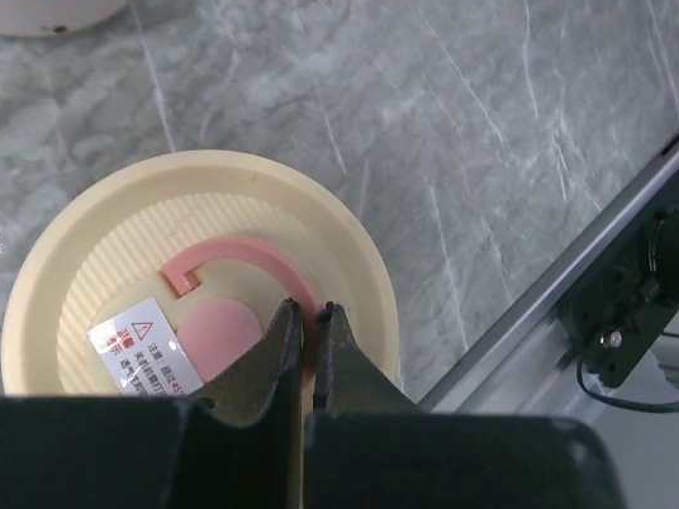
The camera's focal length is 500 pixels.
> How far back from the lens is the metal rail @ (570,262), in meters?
Roughly 0.308 m.
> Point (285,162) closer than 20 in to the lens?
Yes.
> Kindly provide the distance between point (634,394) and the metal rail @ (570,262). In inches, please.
Roughly 4.2 in.
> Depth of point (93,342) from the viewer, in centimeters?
Roughly 14.2 cm.
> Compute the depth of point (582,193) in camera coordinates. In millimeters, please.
Roughly 318 mm.
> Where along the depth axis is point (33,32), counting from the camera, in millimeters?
Roughly 182 mm.
